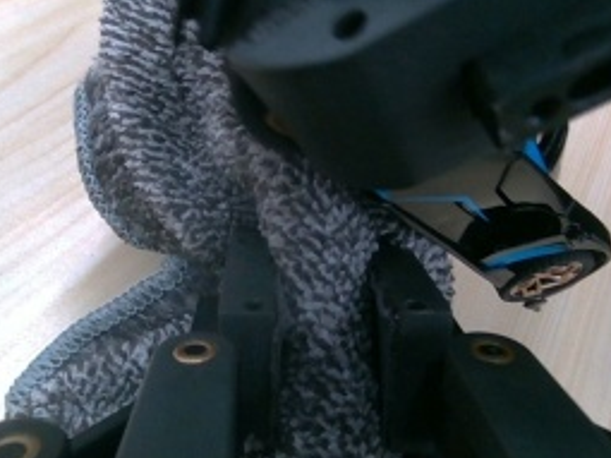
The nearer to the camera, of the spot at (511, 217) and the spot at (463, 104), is the spot at (463, 104).
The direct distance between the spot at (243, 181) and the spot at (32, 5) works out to 0.18 m.
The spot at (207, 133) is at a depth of 0.09 m.
